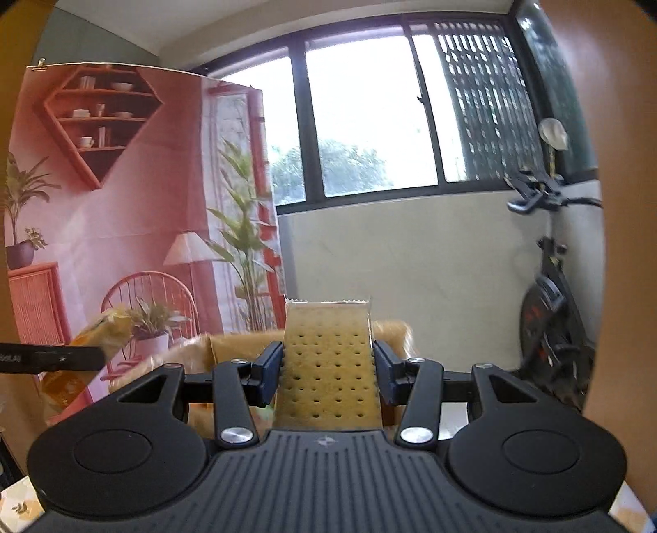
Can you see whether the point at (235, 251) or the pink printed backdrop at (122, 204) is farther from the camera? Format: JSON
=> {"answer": "point at (235, 251)"}
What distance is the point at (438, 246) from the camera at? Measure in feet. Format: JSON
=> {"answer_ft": 4.8}
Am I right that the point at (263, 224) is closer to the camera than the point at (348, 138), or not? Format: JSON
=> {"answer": true}
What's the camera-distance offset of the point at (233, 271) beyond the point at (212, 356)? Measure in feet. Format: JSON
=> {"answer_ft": 2.9}
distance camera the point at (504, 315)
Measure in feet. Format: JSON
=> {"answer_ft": 4.6}
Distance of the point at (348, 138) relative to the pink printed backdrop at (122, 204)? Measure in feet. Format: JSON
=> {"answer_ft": 4.2}
